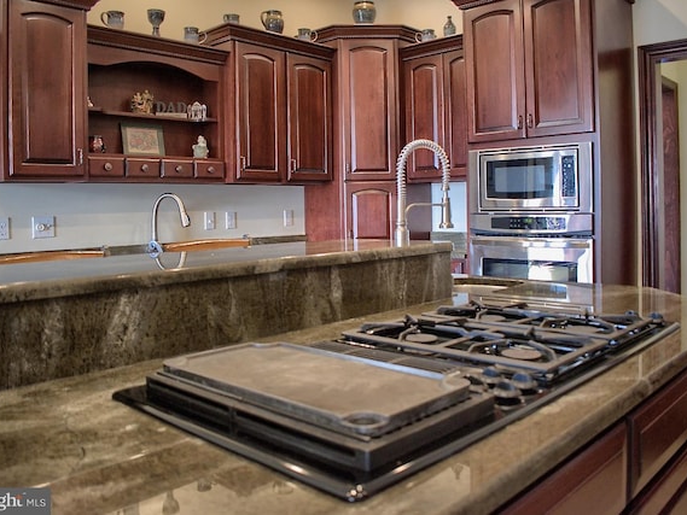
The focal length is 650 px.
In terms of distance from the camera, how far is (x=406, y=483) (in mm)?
677

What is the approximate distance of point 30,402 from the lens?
1.02 meters

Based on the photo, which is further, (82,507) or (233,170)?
(233,170)

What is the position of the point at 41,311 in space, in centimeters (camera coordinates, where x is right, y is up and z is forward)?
(-51, -9, 112)

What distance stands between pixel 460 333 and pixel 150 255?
90 cm

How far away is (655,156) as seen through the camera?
3.89 meters

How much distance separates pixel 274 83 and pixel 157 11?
0.84m

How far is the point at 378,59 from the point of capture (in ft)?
15.1

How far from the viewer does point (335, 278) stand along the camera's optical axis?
5.54 ft

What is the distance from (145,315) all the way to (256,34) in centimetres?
335

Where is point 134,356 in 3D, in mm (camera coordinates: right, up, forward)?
(-399, -189, 1255)

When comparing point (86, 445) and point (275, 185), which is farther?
point (275, 185)

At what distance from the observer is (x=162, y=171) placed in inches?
152

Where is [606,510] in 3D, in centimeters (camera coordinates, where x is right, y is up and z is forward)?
(41, -40, 102)

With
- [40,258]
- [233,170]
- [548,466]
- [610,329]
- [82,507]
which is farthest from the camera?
[233,170]

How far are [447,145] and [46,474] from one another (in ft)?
13.3

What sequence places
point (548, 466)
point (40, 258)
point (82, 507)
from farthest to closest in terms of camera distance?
1. point (40, 258)
2. point (548, 466)
3. point (82, 507)

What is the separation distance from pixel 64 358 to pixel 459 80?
12.3 ft

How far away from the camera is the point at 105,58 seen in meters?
3.70

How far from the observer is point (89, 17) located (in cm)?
392

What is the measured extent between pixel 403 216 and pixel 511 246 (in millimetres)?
1789

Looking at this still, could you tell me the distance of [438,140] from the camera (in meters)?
4.54

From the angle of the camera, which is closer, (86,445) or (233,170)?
(86,445)
